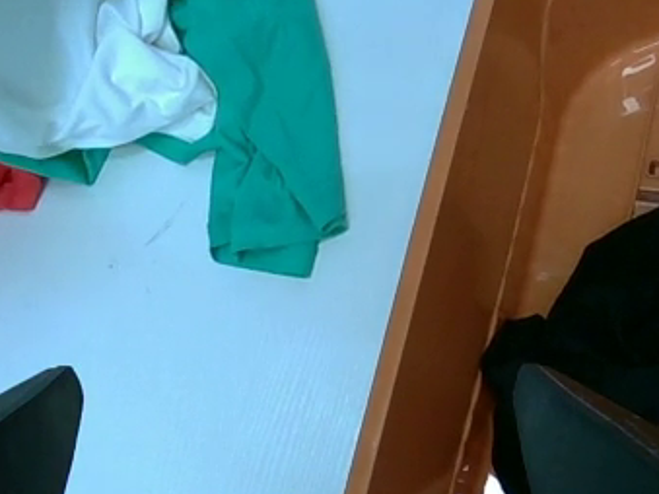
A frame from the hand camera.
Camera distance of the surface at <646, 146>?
41 cm

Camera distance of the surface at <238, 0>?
51 cm

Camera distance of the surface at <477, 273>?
33 cm

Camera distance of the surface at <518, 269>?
40 cm

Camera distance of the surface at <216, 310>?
49 cm

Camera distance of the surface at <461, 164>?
29 cm

